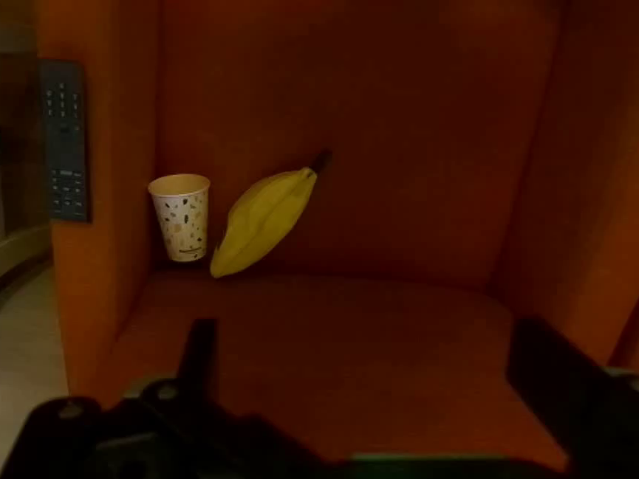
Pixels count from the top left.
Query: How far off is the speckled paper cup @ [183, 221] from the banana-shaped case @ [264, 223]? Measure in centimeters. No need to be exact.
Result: 11
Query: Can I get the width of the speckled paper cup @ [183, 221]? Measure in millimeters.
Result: 71
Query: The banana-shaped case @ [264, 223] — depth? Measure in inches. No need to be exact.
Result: 30
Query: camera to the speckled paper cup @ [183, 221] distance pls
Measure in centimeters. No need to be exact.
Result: 77
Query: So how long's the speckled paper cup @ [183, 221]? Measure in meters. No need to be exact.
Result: 0.13
